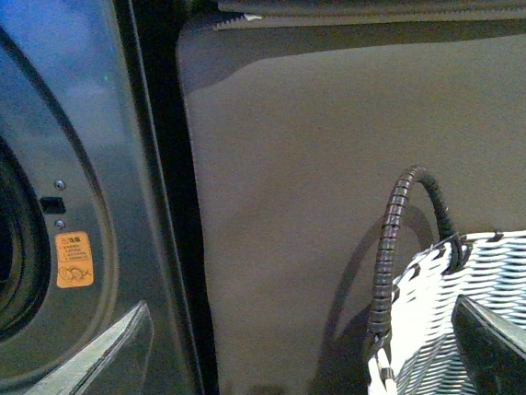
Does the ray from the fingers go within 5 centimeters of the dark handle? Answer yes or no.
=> no
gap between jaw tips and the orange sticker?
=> about 28.0 centimeters
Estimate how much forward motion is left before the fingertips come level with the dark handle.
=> about 13.8 centimeters
